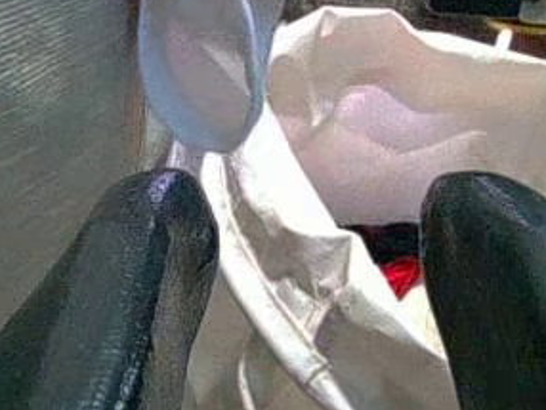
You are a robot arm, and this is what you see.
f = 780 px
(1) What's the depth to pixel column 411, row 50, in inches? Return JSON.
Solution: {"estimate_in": 24.1}
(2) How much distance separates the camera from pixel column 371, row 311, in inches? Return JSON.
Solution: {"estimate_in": 14.9}
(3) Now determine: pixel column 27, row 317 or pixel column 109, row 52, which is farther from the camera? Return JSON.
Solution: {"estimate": "pixel column 109, row 52"}
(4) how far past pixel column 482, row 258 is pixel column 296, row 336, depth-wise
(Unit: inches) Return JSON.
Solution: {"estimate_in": 12.7}
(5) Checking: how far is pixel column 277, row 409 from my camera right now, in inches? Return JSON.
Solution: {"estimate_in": 16.7}
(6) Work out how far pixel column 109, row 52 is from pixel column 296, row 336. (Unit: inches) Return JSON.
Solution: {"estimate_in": 9.2}
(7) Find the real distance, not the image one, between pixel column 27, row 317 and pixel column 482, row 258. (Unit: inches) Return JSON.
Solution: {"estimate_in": 1.8}
